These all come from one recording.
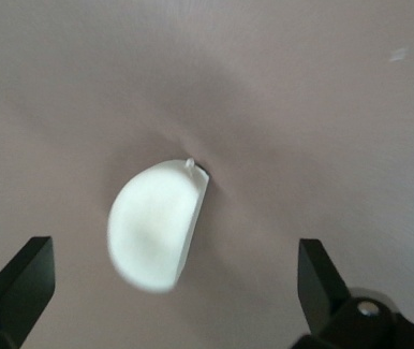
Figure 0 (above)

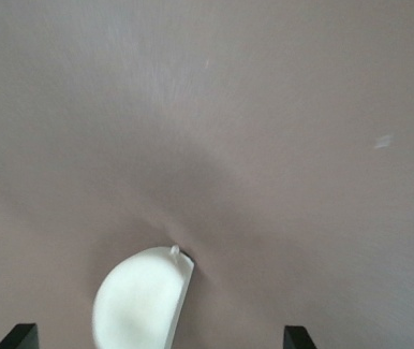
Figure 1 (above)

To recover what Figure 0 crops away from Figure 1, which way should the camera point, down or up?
up

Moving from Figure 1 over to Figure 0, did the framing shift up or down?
down

